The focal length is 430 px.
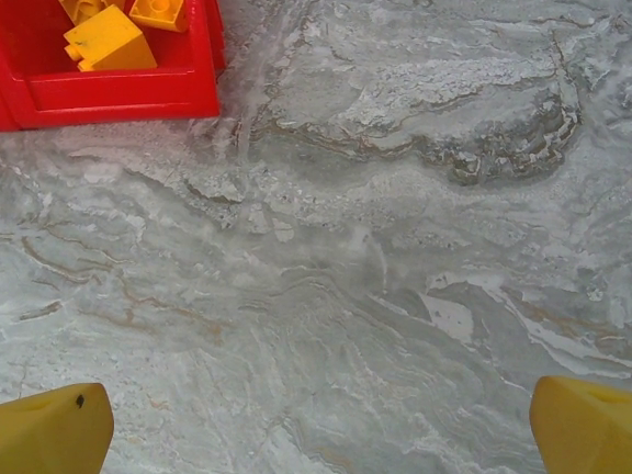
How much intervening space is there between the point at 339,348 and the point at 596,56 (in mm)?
275

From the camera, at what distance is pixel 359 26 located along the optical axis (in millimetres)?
313

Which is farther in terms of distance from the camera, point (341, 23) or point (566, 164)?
point (341, 23)

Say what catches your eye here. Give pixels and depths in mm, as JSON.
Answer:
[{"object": "tray", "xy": [108, 94], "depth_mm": 247}]

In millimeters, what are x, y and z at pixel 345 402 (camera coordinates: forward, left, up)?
(232, -16, -90)

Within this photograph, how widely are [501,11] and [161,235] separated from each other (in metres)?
0.29

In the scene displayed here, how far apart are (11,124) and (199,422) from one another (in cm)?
20.6

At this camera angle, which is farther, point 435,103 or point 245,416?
point 435,103

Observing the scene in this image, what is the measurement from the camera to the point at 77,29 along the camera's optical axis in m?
0.27

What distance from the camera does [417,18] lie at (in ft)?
1.03

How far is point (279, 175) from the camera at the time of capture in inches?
10.82

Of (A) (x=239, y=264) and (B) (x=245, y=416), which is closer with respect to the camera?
(B) (x=245, y=416)

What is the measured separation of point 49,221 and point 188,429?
154 mm

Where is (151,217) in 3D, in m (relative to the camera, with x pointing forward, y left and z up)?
(0.266, 0.102, 0.012)

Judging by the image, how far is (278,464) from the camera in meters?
0.22

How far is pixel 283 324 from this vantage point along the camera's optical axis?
245mm

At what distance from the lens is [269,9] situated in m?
0.32

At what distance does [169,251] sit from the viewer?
0.26 meters
